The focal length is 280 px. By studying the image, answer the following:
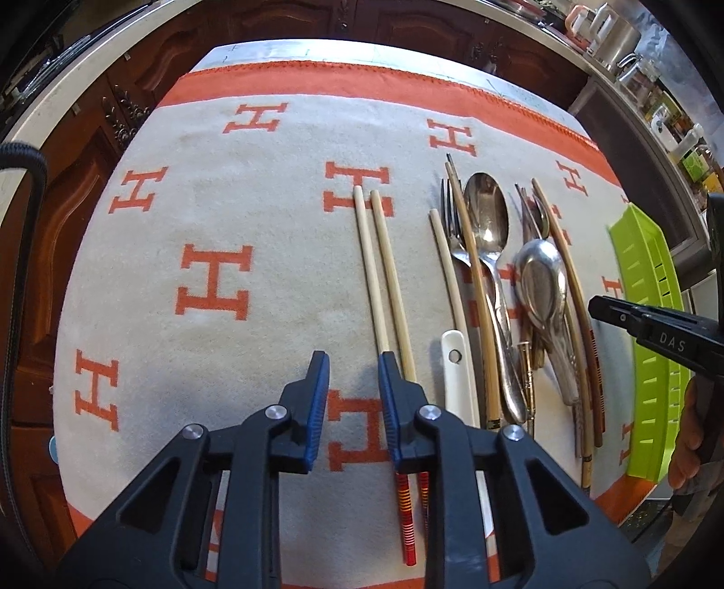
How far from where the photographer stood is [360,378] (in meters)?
0.138

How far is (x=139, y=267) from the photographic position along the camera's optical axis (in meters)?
0.141

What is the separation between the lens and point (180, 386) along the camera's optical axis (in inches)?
4.81

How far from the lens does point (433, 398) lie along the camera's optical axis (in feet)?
0.454

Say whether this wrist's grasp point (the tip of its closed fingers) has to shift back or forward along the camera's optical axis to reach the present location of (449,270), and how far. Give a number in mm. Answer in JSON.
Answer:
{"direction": "forward", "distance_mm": 33}

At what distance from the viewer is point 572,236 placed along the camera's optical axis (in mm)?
201

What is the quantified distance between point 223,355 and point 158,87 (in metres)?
0.509

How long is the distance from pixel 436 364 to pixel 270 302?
9.8 centimetres

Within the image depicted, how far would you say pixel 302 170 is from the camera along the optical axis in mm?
181

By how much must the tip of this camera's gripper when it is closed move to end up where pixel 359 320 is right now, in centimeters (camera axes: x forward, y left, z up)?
(1.9, -0.3, 1.5)

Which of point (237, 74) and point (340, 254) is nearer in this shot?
point (340, 254)

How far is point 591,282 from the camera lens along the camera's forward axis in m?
0.187

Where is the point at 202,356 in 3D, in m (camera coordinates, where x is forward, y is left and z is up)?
(0.130, 0.082, -0.039)

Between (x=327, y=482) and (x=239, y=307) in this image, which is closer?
(x=327, y=482)

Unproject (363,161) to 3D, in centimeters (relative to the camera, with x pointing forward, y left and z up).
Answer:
(19.1, -0.6, 9.1)

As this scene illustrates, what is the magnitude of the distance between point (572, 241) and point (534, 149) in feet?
0.405

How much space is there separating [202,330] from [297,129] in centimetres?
16.7

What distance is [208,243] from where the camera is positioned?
0.503 ft

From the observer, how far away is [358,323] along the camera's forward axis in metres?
0.148

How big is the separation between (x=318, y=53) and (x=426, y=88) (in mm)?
150

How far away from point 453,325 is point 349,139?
15.7 cm

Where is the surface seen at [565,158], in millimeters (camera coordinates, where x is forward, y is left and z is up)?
(256, -273, 163)

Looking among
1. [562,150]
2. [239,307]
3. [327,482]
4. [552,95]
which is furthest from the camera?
[552,95]

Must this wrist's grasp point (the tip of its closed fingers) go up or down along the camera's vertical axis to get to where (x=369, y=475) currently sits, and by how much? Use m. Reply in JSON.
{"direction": "down", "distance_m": 0.065}

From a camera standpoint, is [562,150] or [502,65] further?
[502,65]

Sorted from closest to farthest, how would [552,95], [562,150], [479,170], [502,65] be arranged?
[479,170] → [562,150] → [502,65] → [552,95]

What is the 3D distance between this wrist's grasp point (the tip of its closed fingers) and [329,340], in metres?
0.019
